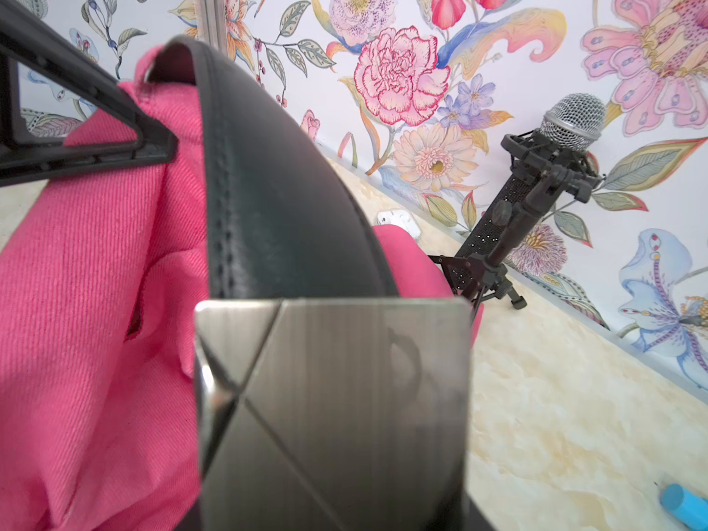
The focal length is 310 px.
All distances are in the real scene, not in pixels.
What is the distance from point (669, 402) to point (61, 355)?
0.57 m

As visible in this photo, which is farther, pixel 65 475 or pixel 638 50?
pixel 638 50

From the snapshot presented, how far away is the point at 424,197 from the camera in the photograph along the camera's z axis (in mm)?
537

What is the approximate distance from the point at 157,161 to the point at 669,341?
1.953ft

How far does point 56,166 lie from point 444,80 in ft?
1.47

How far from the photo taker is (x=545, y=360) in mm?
395

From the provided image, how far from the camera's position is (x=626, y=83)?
0.34 m

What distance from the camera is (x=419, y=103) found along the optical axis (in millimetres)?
465

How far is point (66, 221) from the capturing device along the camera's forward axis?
11.5 centimetres

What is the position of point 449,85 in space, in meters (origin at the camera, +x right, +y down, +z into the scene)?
(0.129, -0.232, 0.429)

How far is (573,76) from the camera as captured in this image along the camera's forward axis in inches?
13.98

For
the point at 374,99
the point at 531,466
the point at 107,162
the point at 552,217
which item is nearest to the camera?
the point at 107,162

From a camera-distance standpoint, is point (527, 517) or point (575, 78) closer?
point (527, 517)

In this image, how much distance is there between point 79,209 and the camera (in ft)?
0.39

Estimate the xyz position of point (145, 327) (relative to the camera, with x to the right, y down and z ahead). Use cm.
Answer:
(-10.1, 2.8, 14.3)

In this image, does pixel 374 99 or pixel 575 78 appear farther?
pixel 374 99

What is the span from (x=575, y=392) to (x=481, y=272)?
0.18 metres

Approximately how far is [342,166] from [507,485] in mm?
483

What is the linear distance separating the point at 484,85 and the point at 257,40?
0.46 metres

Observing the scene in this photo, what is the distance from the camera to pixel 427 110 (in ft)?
1.52

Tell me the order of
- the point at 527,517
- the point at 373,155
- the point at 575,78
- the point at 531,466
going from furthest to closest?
the point at 373,155 → the point at 575,78 → the point at 531,466 → the point at 527,517

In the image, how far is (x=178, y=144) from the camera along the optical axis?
0.13 meters

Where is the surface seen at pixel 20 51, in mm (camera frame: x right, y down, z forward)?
(-110, -65, 91)
